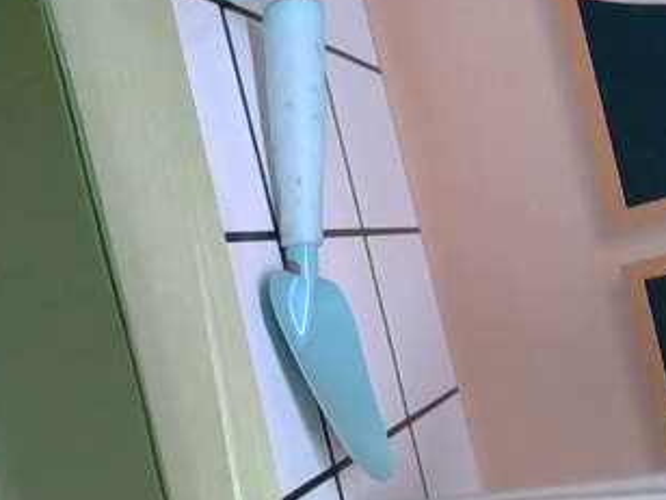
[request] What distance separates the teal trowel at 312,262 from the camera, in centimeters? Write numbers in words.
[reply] thirty-five centimetres
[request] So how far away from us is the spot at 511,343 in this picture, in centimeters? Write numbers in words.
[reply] fifty-six centimetres
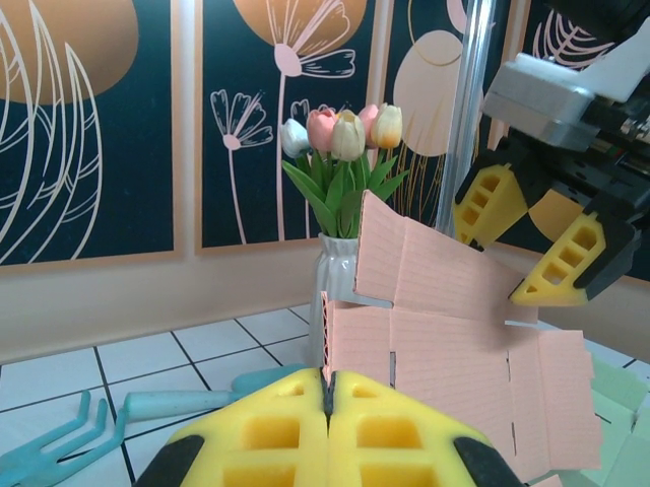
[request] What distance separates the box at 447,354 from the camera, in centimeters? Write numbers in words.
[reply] twenty centimetres
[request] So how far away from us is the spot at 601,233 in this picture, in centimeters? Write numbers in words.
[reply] twenty centimetres
